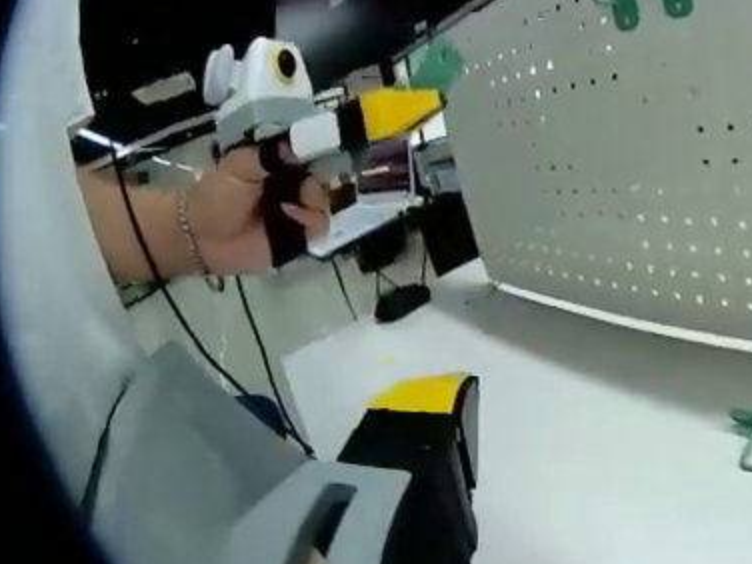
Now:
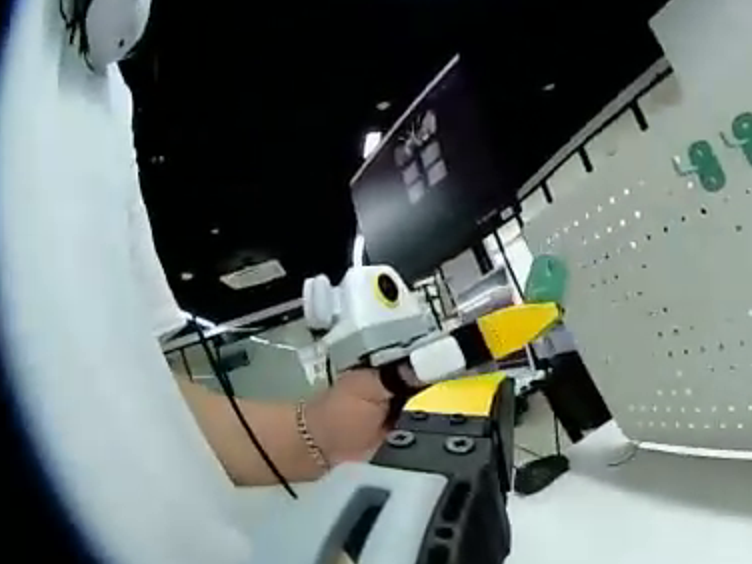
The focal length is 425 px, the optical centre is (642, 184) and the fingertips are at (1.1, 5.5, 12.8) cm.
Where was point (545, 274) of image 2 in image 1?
[437, 61]
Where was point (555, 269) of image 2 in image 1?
[448, 56]
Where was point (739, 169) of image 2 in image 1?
[654, 13]
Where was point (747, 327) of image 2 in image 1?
[628, 200]
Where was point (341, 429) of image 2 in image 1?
[217, 214]
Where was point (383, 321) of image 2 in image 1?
[273, 95]
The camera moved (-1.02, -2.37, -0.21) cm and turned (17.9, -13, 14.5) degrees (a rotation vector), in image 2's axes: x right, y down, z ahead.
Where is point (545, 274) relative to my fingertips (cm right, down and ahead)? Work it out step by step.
Match in image 1: (437, 61)
Lens distortion: too large to triangulate
Estimated depth ≈ 25.0 cm
Right of the camera ≈ -5.9 cm
Down from the camera ≈ 5.5 cm
From the fingertips = (right, down, depth) − fingertips = (-5.9, 5.5, 25.0) − (1.1, 5.5, 12.8) = (-7.0, 0.0, 12.2) cm
Between the fingers? no
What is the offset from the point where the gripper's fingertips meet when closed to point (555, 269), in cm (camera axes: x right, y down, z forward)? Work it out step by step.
Match in image 1: (448, 56)
Lens distortion: too large to triangulate
Estimated depth ≈ 25.2 cm
Right of the camera ≈ -5.4 cm
Down from the camera ≈ 5.2 cm
From the fingertips = (right, down, depth) − fingertips = (-5.4, 5.2, 25.2) − (1.1, 5.5, 12.8) = (-6.5, -0.3, 12.4) cm
Between the fingers? no
